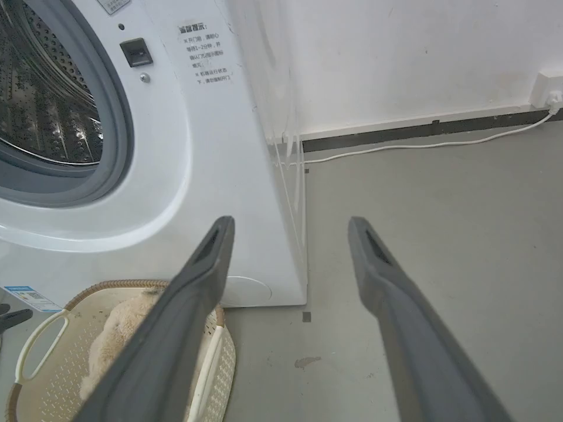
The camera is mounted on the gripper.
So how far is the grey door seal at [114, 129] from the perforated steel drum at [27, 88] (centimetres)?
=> 30.4 centimeters.
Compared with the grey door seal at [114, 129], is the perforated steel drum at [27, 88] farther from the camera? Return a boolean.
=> True
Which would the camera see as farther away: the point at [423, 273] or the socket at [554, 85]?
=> The socket at [554, 85].
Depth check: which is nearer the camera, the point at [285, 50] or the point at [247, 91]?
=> The point at [247, 91].
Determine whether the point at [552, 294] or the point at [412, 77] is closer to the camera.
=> The point at [552, 294].
